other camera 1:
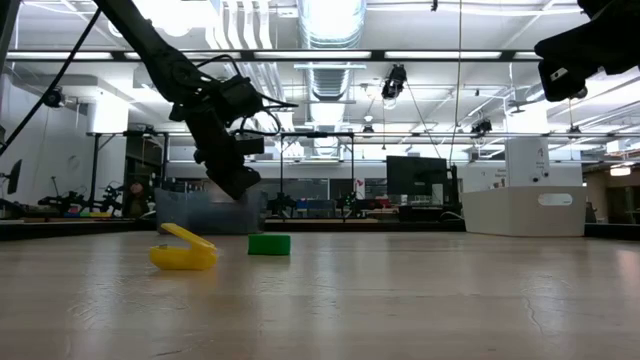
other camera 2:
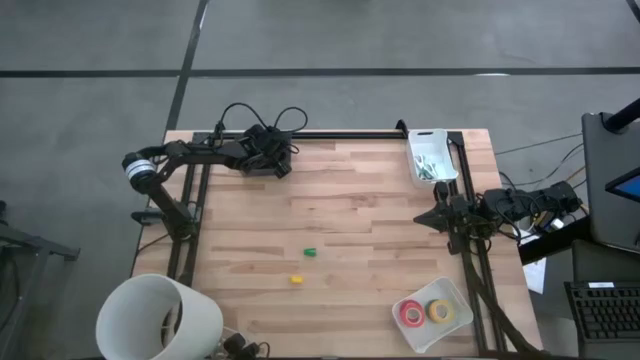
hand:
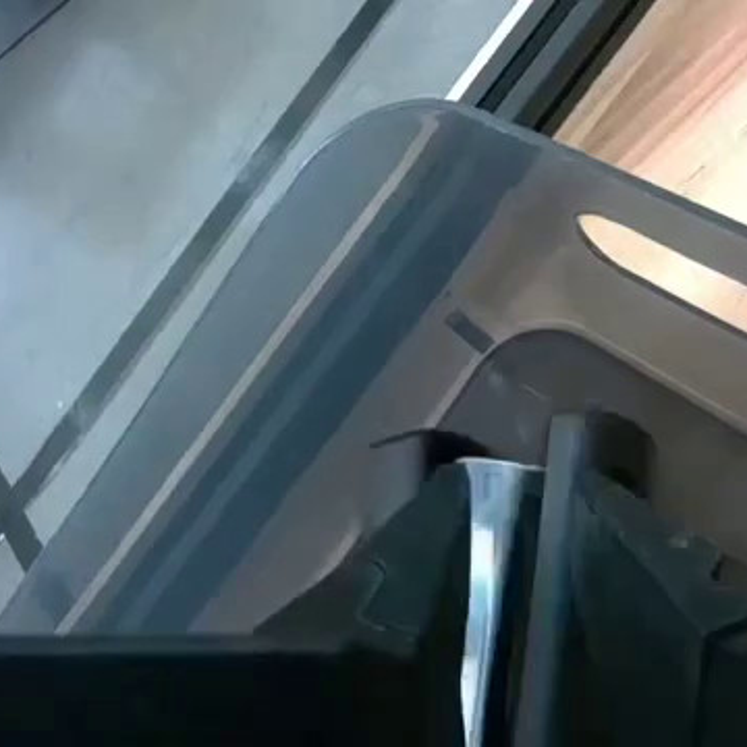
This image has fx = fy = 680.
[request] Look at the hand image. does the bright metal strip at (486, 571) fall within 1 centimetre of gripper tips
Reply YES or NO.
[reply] NO.
